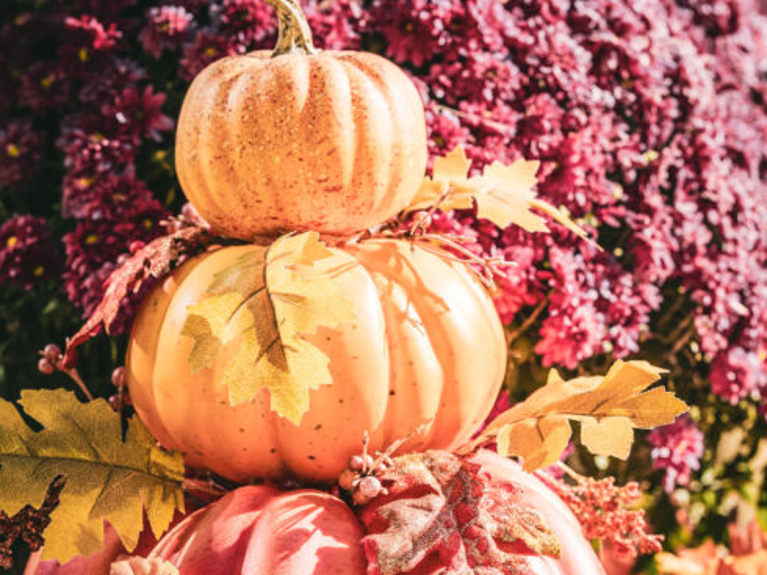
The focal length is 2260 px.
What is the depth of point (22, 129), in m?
1.166
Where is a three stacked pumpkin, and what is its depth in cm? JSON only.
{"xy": [367, 389], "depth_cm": 102.2}
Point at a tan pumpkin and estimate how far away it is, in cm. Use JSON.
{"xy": [371, 362], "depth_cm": 101.8}
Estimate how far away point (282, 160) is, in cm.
101.8
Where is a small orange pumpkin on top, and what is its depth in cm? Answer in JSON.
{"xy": [298, 130], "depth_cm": 101.5}
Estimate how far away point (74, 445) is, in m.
1.037
